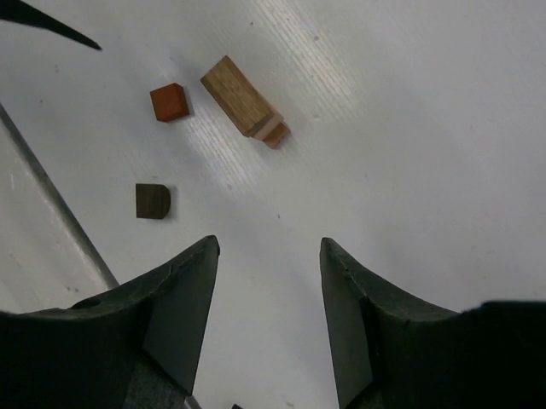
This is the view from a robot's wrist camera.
To centre the reddish-orange wooden cube at (169, 102) in the photo, should the reddish-orange wooden cube at (169, 102) be slid left or right, as seen from the camera?
Answer: Right.
To blur out the dark brown wooden cube at (152, 196) for privacy, which half of the image should I blur, left or right?
Answer: Left.
